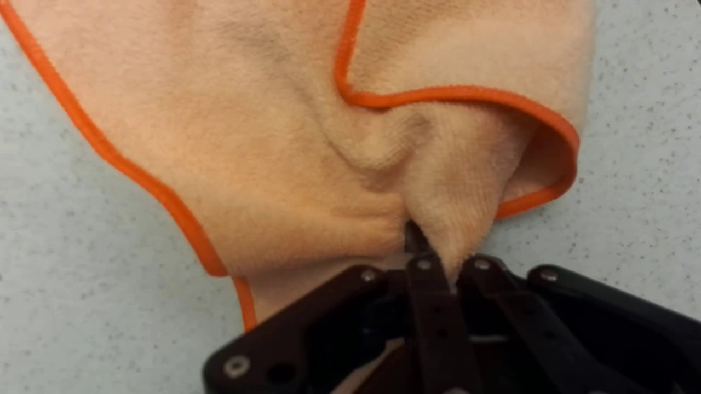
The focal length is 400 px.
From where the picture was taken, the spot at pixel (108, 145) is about 141mm away.
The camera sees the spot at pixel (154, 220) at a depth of 163mm.
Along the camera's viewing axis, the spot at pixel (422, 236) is 150mm out.
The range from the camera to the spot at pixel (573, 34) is 136mm.
